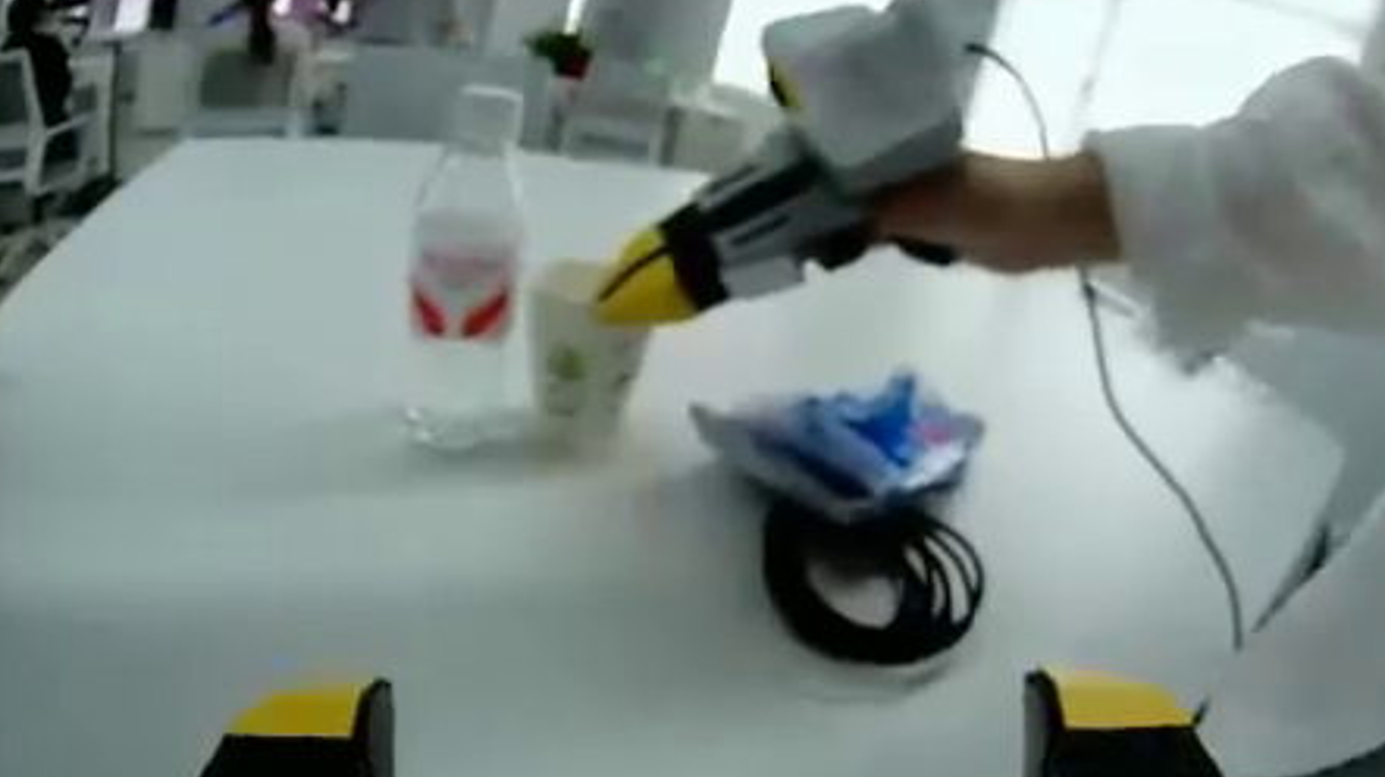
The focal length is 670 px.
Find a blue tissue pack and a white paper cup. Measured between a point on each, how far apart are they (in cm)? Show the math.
Blue tissue pack: pixel (850, 458), depth ~ 31.2 cm
White paper cup: pixel (584, 365), depth ~ 33.4 cm
Gap in the image plane ~ 13.8 cm
Depth gap = 33.4 - 31.2 = 2.2 cm
Distance = sqrt(gap in the image plane**2 + depth gap**2) = sqrt(13.8**2 + 2.2**2) = 14.0 cm
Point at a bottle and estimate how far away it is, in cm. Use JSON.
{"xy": [468, 249], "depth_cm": 27.9}
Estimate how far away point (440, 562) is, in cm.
26.2
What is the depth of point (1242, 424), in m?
0.852
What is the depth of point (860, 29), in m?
0.216
